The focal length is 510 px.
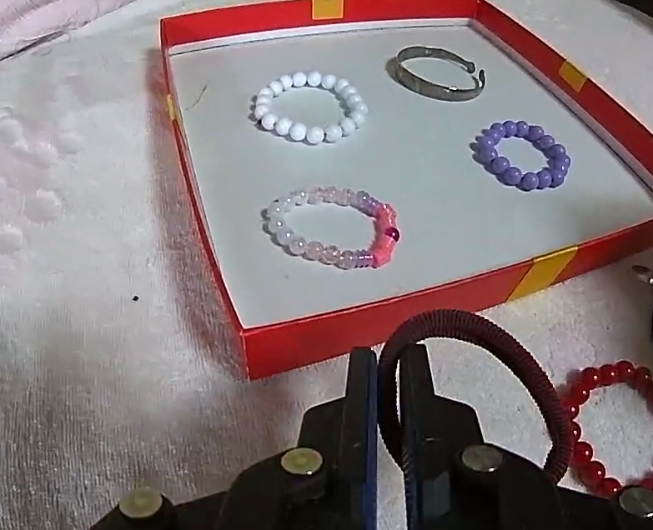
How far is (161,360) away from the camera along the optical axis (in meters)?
0.187

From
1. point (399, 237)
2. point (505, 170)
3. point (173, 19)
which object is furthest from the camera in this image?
point (173, 19)

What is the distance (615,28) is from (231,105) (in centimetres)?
47.7

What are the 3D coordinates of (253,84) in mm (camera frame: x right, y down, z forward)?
(-47, -112, 303)

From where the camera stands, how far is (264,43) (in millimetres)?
340

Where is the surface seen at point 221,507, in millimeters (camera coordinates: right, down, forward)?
(-16, 37, 70)

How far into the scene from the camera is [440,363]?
0.627 ft

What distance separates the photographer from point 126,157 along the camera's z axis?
0.865ft

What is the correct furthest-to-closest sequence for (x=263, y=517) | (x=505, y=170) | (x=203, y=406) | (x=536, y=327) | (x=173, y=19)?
(x=173, y=19) → (x=505, y=170) → (x=536, y=327) → (x=203, y=406) → (x=263, y=517)

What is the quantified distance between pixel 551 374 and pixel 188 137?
216 millimetres

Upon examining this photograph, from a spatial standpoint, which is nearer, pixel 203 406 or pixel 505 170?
pixel 203 406

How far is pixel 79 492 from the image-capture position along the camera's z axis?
149mm

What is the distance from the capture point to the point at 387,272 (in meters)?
0.214

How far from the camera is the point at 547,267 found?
0.196m

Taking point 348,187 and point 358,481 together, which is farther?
point 348,187

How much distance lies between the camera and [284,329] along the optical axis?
0.162 meters

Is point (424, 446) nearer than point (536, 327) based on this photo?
Yes

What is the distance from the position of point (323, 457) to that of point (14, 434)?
0.142 m

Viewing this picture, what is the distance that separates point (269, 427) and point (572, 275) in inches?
5.86

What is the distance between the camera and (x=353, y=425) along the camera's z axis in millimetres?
93

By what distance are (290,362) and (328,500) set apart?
10.5 cm

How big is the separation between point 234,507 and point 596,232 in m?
0.236

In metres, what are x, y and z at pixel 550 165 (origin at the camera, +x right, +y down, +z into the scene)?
(0.127, -0.056, 0.268)
